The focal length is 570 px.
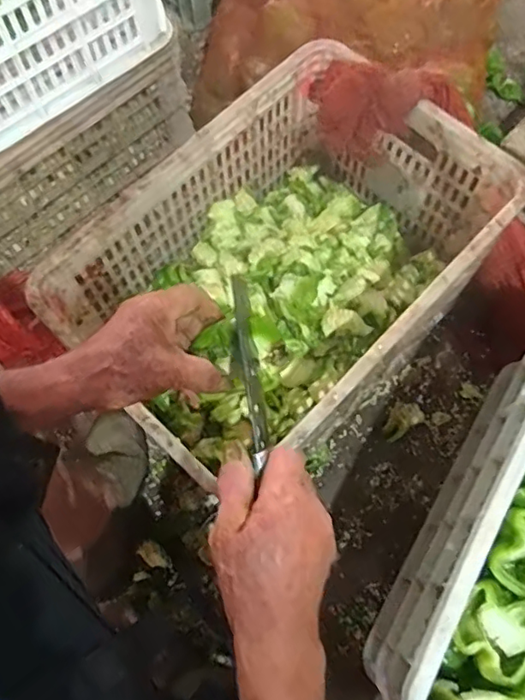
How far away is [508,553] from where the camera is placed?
0.549 m

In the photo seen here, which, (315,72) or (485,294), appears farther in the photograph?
(485,294)

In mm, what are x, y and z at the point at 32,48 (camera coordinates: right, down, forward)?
(-253, -333, 626)

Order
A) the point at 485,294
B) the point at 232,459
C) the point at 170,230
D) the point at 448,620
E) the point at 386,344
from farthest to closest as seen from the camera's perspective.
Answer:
the point at 485,294
the point at 170,230
the point at 386,344
the point at 448,620
the point at 232,459

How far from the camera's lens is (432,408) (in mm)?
840

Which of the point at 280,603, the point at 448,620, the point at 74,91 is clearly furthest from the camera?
the point at 74,91

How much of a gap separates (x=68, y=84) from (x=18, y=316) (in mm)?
328

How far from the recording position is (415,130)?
0.723 meters

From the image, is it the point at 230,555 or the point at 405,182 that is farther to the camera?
the point at 405,182

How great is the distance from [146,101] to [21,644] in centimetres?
70.0

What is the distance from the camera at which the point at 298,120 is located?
82.6cm

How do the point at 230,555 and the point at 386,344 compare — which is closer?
the point at 230,555

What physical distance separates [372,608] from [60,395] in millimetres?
585

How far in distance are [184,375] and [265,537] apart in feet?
0.438

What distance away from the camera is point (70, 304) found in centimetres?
69.7

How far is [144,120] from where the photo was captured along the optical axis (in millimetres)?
830

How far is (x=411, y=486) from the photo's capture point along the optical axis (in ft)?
2.679

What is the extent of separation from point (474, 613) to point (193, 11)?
3.496 ft

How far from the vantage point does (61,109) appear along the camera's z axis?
2.270ft

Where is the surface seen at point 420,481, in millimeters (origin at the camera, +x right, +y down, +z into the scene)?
(226, 189, 816)

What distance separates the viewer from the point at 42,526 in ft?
1.350

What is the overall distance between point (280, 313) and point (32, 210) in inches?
15.15

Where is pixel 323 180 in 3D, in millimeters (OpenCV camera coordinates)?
(98, -273, 923)
